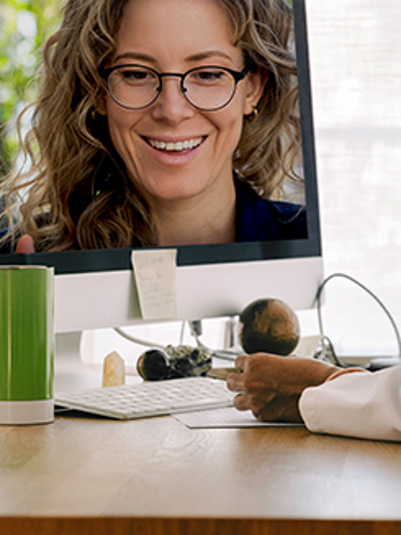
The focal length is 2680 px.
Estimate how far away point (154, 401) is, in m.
2.666
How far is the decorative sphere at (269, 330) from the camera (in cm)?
286.4
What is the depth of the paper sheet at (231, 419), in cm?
260.2
